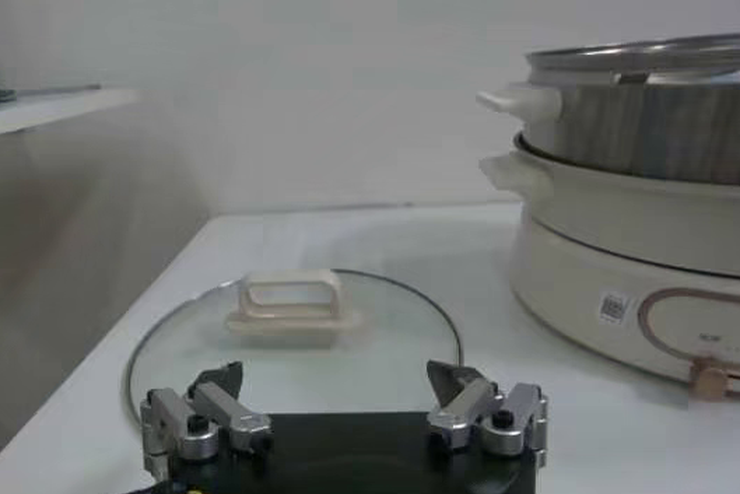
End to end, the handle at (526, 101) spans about 60 mm.
